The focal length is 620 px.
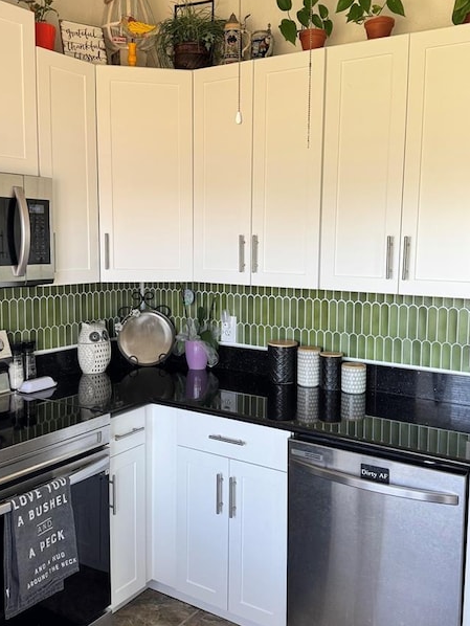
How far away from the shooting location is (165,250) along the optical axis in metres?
2.82

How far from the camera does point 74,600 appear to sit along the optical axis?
2.26m

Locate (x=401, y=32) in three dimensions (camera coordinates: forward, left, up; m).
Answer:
(2.50, -0.68, 1.14)

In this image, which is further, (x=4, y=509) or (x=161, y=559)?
(x=161, y=559)

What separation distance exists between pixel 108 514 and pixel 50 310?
3.24 ft

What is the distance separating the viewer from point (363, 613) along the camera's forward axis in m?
2.16

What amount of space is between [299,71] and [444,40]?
0.57 metres

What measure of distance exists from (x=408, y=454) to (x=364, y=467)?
0.16 m

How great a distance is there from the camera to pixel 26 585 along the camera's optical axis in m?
2.00

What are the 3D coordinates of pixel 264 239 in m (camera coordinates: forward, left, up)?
(2.63, -0.13, 0.32)

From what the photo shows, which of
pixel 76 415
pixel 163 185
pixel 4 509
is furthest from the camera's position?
pixel 163 185

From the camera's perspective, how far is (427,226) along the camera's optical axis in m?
2.25

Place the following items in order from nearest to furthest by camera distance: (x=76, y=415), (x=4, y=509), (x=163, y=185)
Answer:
1. (x=4, y=509)
2. (x=76, y=415)
3. (x=163, y=185)

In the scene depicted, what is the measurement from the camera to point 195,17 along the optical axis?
2797 mm

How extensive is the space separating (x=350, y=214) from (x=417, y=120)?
16.4 inches

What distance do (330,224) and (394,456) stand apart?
3.07 ft

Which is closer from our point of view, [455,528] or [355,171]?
[455,528]

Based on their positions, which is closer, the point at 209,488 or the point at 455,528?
the point at 455,528

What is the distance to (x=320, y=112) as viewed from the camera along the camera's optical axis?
2.43 metres

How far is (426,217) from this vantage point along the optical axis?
225cm

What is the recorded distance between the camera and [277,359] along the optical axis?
110 inches

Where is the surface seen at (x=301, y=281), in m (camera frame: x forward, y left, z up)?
(2.56, -0.28, 0.13)

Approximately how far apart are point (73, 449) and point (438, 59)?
74.7 inches
